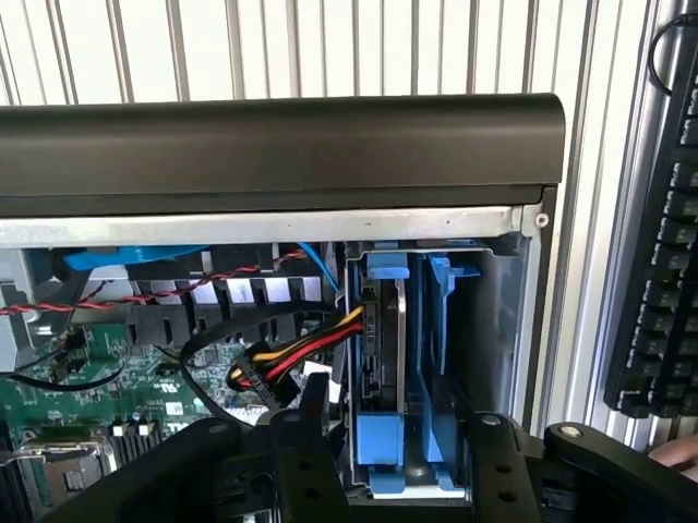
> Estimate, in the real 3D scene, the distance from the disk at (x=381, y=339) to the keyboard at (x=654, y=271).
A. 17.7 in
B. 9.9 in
B
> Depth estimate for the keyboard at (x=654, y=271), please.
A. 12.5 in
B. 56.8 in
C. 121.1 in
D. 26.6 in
A
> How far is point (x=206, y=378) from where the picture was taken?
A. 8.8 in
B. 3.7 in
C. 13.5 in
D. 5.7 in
C
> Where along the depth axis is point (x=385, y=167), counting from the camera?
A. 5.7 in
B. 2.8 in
A
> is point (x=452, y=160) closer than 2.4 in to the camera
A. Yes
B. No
B
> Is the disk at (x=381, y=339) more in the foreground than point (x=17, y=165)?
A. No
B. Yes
A
